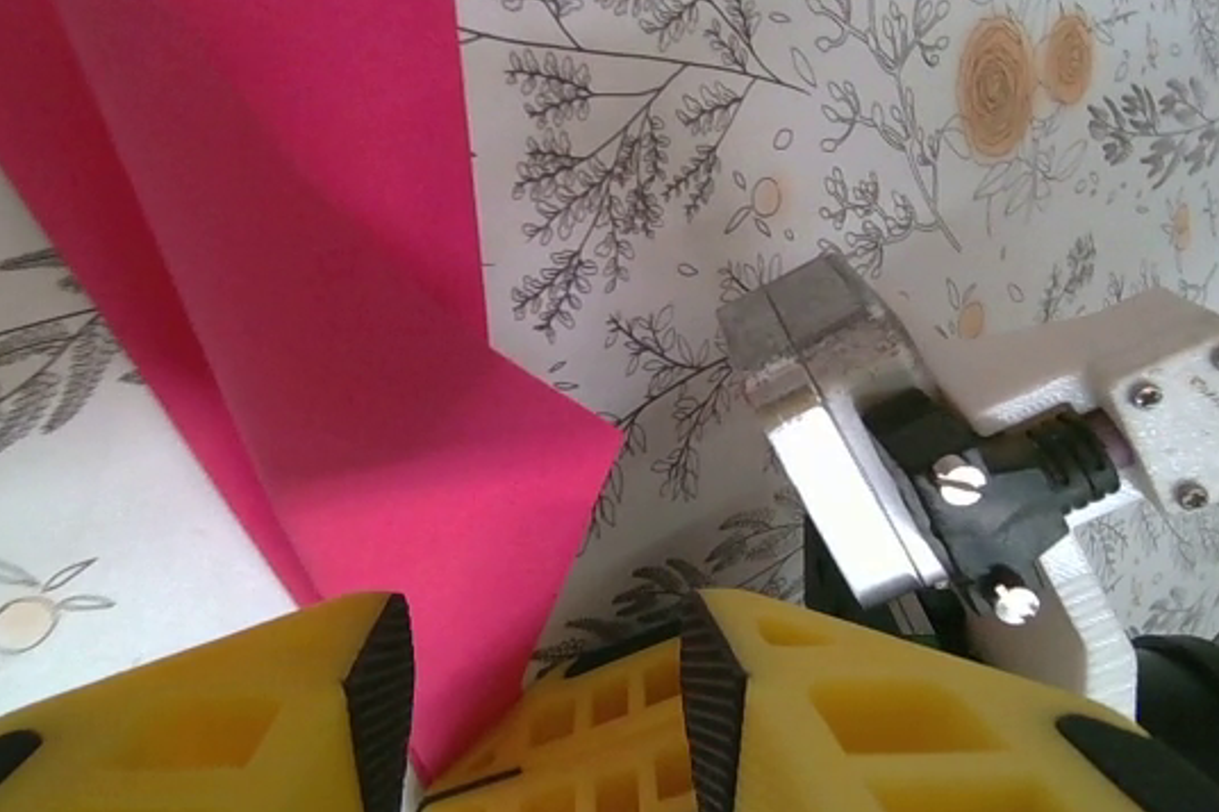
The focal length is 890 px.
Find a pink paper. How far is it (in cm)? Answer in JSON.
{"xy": [228, 126], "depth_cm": 12.9}
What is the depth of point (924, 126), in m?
0.229
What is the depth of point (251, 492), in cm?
13.9
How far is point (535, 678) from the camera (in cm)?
17.7
